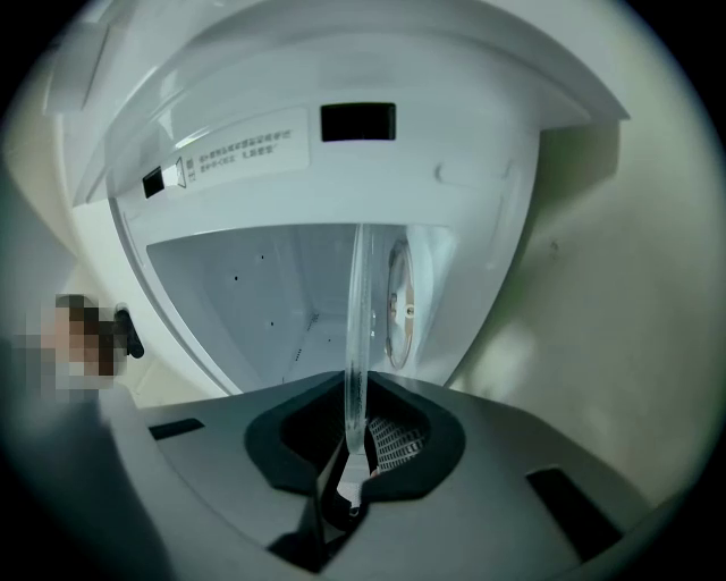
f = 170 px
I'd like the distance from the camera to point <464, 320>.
Approx. 0.076 m
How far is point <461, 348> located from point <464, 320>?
Approx. 0.023 m
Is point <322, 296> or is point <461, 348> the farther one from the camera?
Point <322, 296>
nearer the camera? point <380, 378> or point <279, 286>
Point <380, 378>
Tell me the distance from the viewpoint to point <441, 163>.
Approx. 0.043 m
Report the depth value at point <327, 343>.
Approx. 0.364 m
